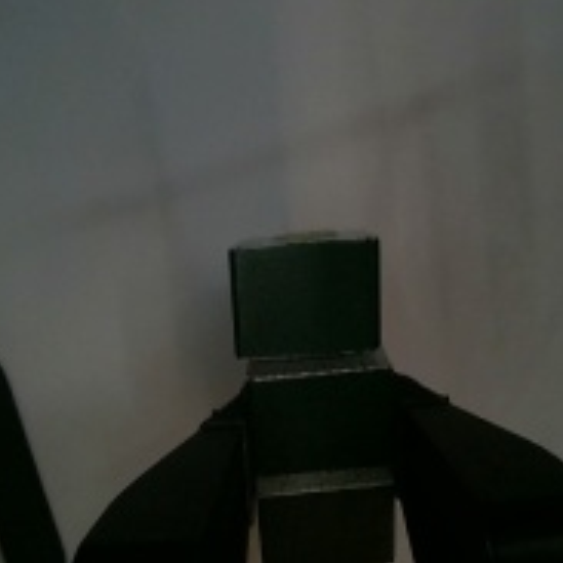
### How much distance separates the camera from point 453,364?
1. 1825 mm 2. 209 mm 3. 887 mm 4. 431 mm
2.

### distance camera point 392,176
1. 342 mm 2. 111 mm 3. 63 mm 4. 195 mm
4.

### Looking at this photo, what's the depth of point 235,232?
1. 126 mm 2. 190 mm 3. 286 mm 4. 84 mm
2.

### For this image, determine the depth of point 561,56.
1. 424 mm 2. 198 mm
2.

